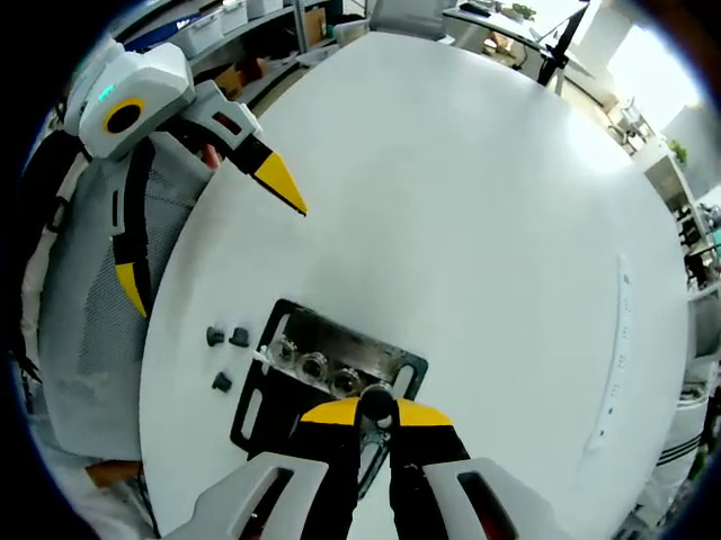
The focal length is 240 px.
### Depth of the dark rubber stopper located at (374, 406) from the viewer in millimetres? Leave out the unit.
115

### How much farther into the scene does the point at (434, 161) lie than the point at (214, 338) in millimetres? Leave out the unit.
56

### Estimate the camera's range to the point at (211, 280). I need it in millimetres. Leave out the unit.
203

### Of the point at (420, 180) and the point at (473, 471), is the latter farther from the camera? Yes or no?
No

### Report the point-to-point distance between the dark rubber stopper located at (374, 406) and the point at (334, 182). I need it in millimetres. Leave out the unit.
206

